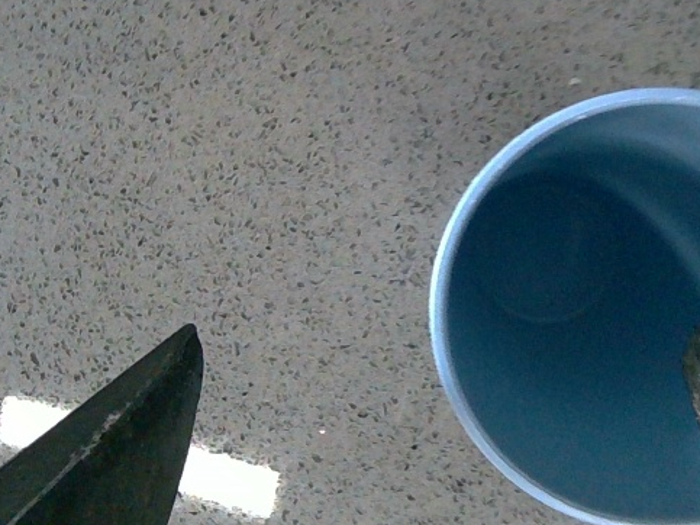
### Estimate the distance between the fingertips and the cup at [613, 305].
Approx. 11.7 cm.

